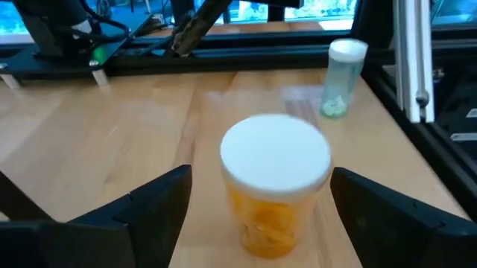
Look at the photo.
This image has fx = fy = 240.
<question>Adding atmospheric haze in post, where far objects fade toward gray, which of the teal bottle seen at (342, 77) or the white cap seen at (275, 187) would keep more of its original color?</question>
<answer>the white cap</answer>
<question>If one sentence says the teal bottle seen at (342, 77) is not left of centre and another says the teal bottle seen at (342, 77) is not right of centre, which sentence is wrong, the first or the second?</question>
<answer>the second</answer>
